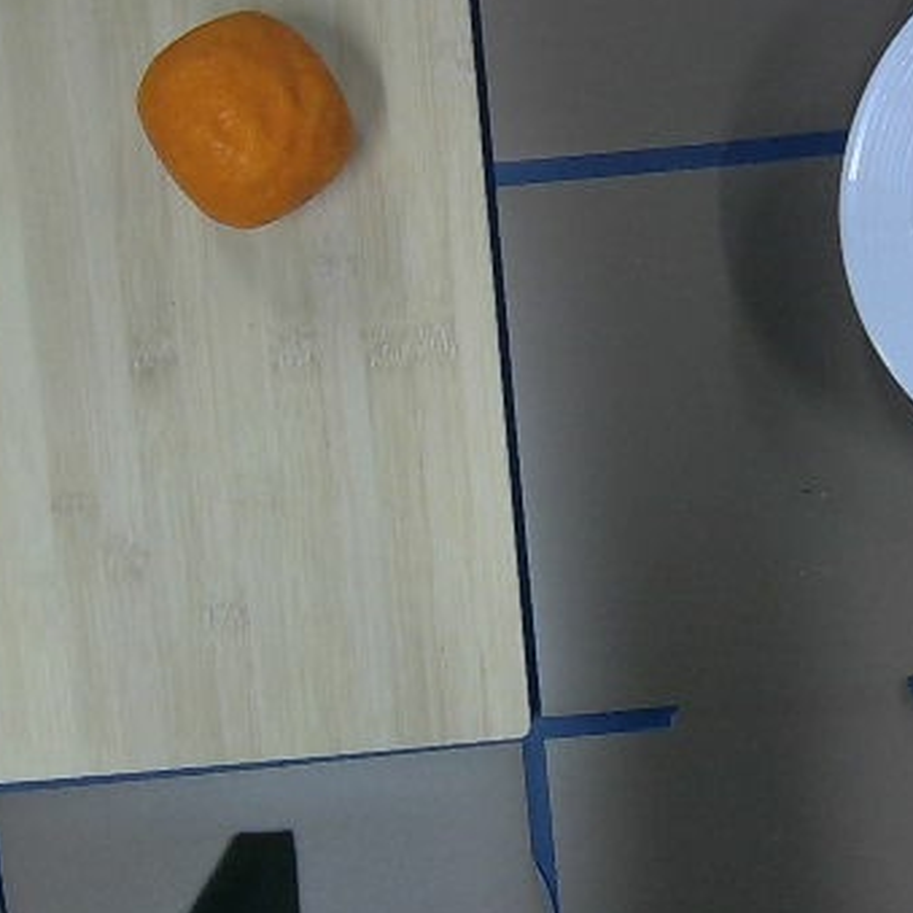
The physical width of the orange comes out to 67 millimetres.
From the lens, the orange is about 431 millimetres away.
